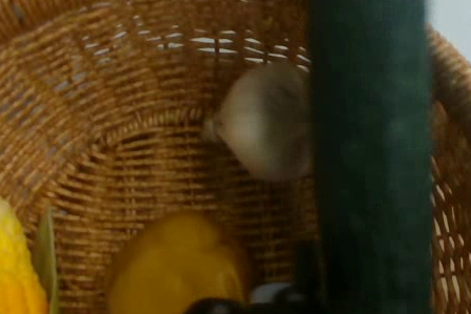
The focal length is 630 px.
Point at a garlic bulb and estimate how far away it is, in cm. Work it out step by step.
Location: (265, 121)
Endpoints: (254, 69), (260, 179)
Span in the image = sqrt((260 - 254)**2 + (179 - 69)**2) = 110 px
True span ~ 4.2 cm
Depth = focal length * true span / span in the image = 630 * 4.2 / 110 = 24.1 cm
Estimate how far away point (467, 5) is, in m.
0.299
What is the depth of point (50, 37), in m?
0.243
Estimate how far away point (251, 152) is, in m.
0.239
